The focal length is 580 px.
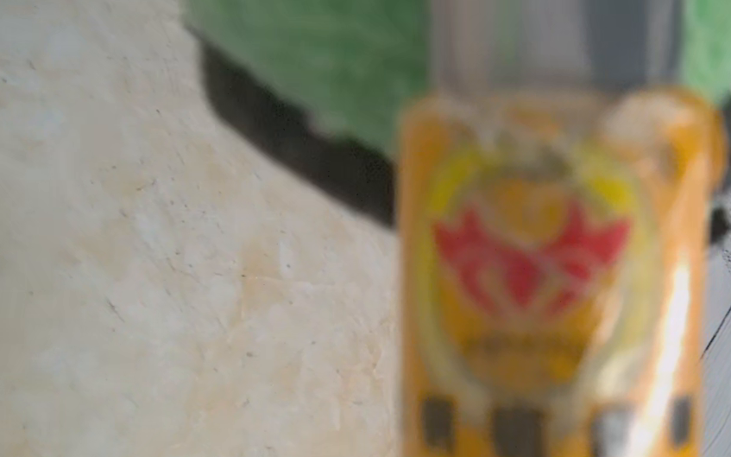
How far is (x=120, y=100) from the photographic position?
358mm

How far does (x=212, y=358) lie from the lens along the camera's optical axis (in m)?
0.312

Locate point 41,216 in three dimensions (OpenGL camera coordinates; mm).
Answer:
(-130, 0, -292)

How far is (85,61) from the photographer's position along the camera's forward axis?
0.354 m

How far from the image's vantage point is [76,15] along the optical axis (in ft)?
1.207

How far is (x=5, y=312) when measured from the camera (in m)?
0.260

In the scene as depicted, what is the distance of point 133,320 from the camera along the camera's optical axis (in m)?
0.294

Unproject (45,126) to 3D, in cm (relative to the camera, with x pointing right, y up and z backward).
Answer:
(-13.6, 3.8, -31.8)

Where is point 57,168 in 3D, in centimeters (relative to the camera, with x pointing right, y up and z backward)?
(-13.0, 2.0, -31.0)

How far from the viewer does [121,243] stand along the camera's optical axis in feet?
1.023

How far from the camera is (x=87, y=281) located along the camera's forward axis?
0.950ft

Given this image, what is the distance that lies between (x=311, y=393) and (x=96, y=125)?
164mm

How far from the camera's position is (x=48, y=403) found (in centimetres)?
25.1

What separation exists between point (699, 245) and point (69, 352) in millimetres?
268
